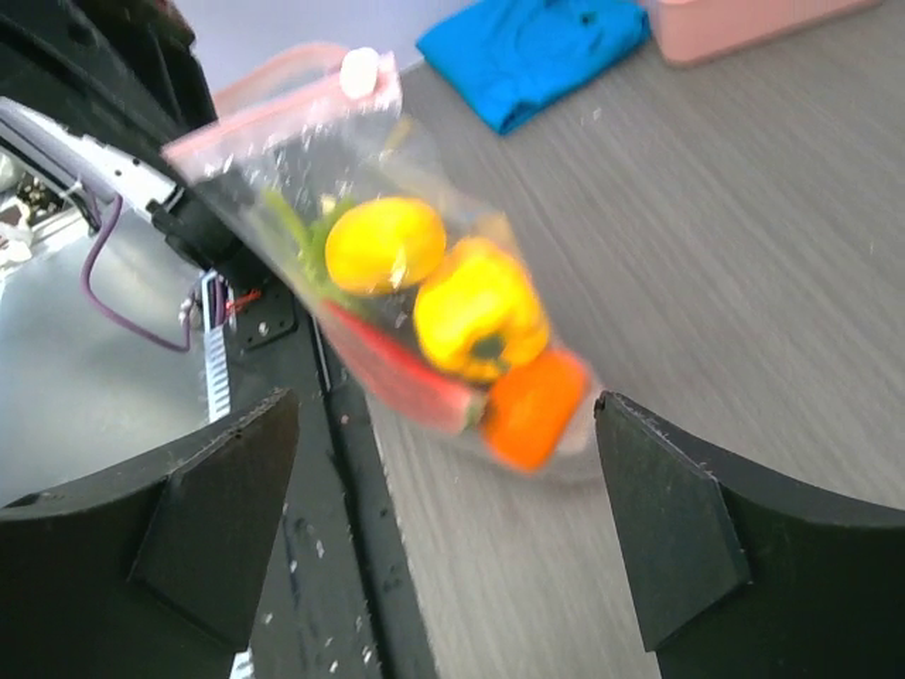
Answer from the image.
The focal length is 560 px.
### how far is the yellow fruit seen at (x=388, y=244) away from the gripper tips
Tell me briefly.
135 mm.

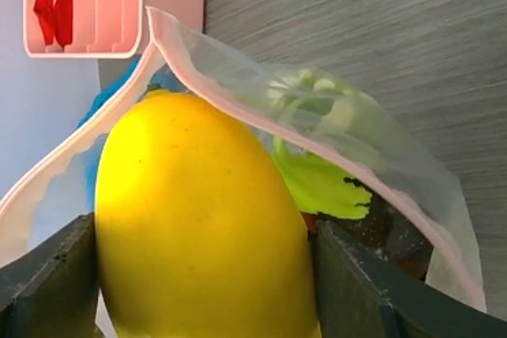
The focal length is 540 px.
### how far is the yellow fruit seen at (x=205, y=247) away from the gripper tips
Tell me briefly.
24 mm.

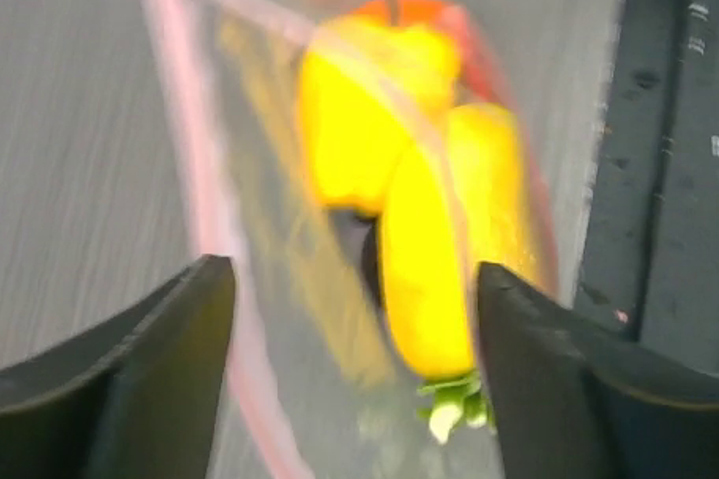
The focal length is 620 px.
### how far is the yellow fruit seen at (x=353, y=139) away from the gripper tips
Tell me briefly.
136 mm.

